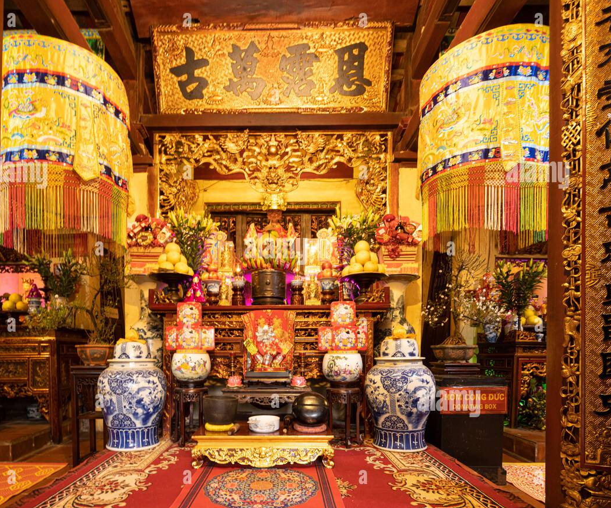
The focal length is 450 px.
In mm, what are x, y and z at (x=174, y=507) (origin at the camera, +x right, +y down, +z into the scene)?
(-660, 1276, 2151)

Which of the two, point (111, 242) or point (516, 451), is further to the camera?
point (516, 451)

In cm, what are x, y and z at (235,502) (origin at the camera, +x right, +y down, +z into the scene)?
(-36, 129, 224)

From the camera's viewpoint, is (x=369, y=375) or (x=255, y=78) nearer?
(x=369, y=375)

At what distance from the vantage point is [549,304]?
2.11m

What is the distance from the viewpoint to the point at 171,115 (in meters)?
4.98

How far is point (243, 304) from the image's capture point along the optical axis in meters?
4.39

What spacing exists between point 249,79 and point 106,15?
1.76 metres

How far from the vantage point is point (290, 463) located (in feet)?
9.50

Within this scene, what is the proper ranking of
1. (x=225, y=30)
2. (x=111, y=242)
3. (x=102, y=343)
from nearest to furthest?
(x=111, y=242) → (x=102, y=343) → (x=225, y=30)

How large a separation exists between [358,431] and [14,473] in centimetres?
255

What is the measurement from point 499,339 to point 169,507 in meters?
3.88

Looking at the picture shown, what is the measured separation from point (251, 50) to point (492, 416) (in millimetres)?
4349

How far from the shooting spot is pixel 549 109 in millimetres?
2237

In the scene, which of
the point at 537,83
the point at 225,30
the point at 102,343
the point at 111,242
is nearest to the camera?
the point at 537,83

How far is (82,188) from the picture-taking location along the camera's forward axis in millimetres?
2470

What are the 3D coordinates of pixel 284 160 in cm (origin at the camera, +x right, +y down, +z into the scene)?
(-25, -105, 512)

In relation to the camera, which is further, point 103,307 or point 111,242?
point 103,307

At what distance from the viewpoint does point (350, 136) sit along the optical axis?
17.0 feet

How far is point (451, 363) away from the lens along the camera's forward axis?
3.71m

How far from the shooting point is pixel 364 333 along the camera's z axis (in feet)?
12.7

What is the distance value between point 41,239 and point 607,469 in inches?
137

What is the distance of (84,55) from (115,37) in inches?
61.9
